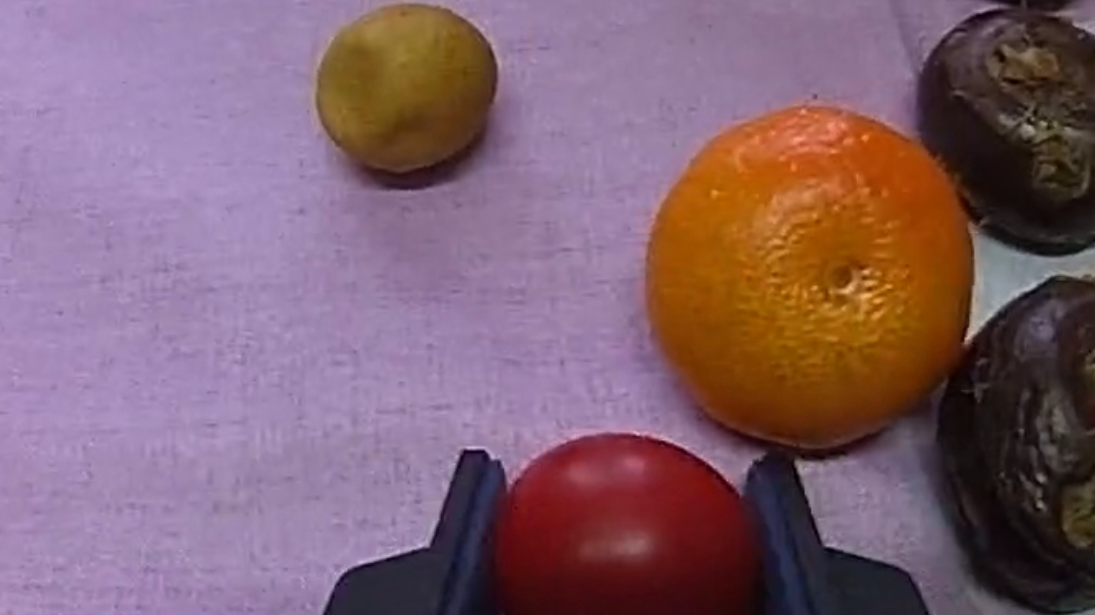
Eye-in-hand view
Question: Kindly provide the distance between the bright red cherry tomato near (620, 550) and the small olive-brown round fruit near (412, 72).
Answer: 3.1 inches.

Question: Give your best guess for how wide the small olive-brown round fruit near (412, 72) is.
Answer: 1.1 inches.

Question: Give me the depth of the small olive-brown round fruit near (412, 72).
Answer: 5.8 inches.

